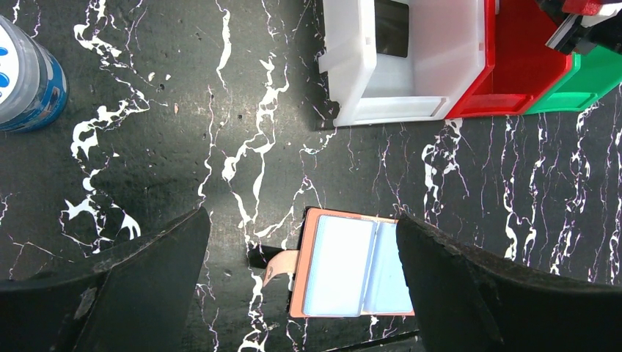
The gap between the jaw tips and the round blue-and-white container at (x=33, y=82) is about 16 centimeters.
